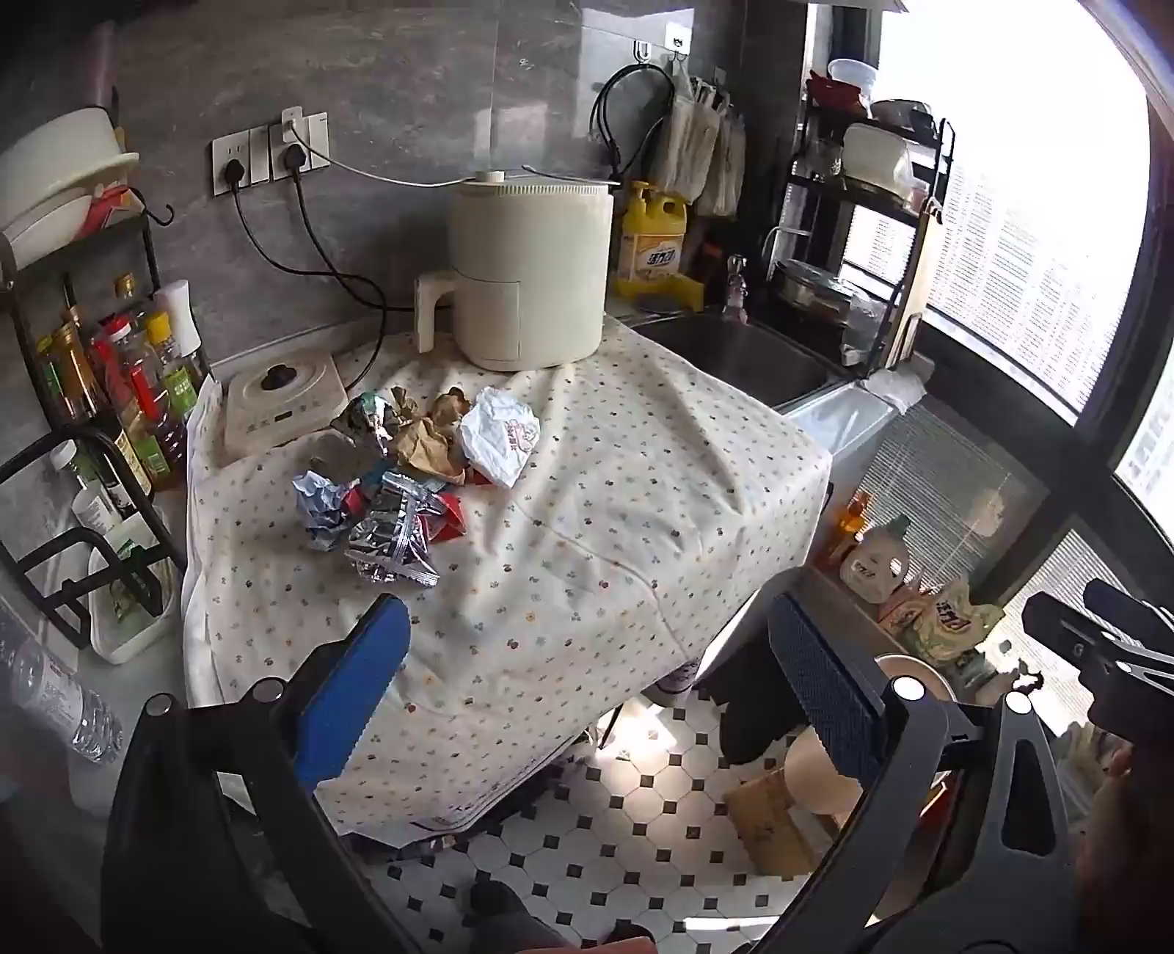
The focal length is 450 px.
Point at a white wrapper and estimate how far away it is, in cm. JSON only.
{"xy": [499, 428], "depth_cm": 43.2}
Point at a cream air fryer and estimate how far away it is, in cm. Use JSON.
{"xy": [527, 240], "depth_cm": 48.1}
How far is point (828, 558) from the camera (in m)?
1.052
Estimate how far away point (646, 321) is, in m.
0.798
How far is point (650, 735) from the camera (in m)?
1.069
